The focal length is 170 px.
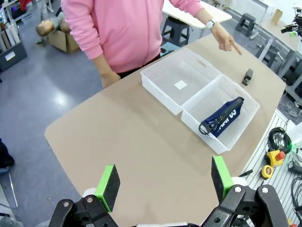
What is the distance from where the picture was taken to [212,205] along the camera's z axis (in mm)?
475

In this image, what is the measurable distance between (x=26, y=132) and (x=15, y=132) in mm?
167

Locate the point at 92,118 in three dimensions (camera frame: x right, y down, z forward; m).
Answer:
(-0.215, 0.006, 0.599)

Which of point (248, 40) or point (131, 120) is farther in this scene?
point (248, 40)

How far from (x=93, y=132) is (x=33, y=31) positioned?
3300mm

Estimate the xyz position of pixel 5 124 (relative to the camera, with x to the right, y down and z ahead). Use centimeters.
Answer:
(-168.8, 8.8, 145.7)

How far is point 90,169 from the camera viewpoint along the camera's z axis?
50.4 cm

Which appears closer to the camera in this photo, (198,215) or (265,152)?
(198,215)

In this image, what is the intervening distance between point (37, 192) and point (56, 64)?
161.8 centimetres

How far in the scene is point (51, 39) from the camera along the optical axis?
2063 mm

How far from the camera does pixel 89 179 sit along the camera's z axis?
0.49 metres

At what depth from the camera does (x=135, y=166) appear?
0.53 m

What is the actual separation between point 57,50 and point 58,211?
2.68m

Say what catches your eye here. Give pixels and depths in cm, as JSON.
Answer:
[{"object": "red button", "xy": [273, 158], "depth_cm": 66.1}]

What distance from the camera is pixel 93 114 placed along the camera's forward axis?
609mm

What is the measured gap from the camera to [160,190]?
49.3 centimetres

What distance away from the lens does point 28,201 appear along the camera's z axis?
111.4cm
